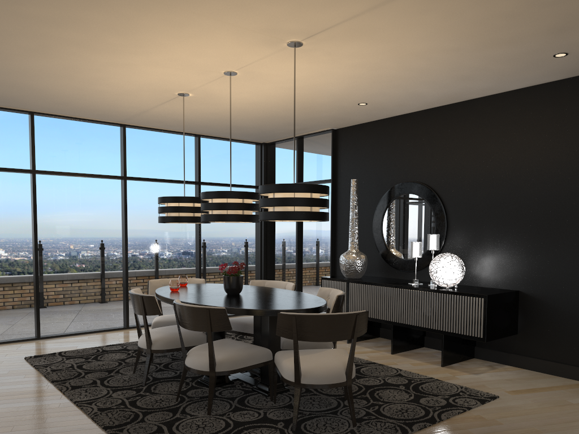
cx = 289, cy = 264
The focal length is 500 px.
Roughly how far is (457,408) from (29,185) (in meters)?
5.31

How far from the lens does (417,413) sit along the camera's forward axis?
3631mm

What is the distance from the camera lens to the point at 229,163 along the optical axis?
7.65 metres

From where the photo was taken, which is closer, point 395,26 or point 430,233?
point 395,26

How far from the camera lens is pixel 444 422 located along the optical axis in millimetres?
3507

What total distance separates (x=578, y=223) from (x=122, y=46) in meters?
4.13

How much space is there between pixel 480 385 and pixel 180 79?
3868 mm

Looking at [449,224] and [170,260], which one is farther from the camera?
[170,260]

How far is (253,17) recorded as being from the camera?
3266mm

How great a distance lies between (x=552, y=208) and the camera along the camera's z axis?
4.65 meters

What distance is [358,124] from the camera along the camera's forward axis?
255 inches

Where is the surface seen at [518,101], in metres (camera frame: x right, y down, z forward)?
(2.23, -1.59, 4.86)

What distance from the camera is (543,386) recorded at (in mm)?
4356

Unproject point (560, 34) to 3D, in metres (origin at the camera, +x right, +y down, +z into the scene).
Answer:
(1.91, -1.63, 3.53)

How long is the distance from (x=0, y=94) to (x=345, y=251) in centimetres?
438

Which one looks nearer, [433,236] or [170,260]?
[433,236]

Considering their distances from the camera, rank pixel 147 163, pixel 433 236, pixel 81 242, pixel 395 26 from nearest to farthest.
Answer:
pixel 395 26
pixel 433 236
pixel 81 242
pixel 147 163

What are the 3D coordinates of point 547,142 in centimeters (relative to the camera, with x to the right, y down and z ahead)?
(241, -115, 467)

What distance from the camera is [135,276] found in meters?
6.84

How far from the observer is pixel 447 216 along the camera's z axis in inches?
217

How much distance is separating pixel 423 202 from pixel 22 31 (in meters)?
4.18

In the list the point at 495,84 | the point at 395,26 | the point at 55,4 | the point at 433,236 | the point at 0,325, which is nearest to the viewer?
the point at 55,4

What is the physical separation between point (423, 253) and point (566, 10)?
3.00m
